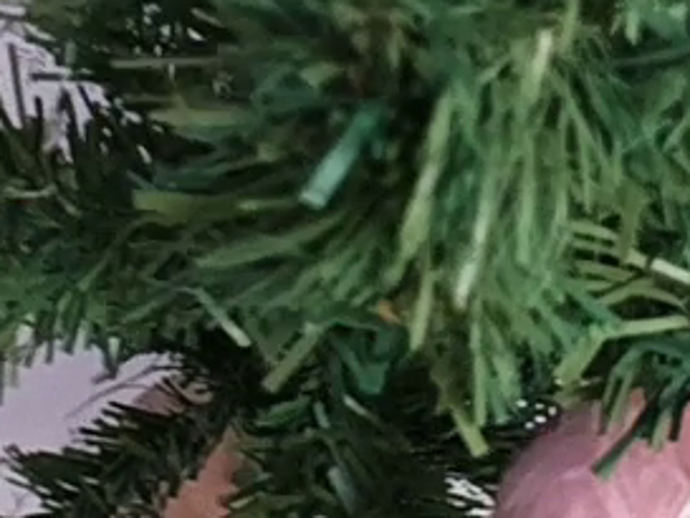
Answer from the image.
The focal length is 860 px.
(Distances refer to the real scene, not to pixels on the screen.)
The point at (24, 157) and the point at (135, 476) are 10.0 cm apart.
Looking at the point at (59, 382) and the point at (135, 476), what sits nearer the lens is the point at (135, 476).
From the point at (79, 418) to the point at (16, 443) it is 3.2 cm.
Relative to the camera, the point at (79, 418) sits at a depth of 37.7 cm.
Measured from the camera, the point at (16, 443) is 36.1 cm away.
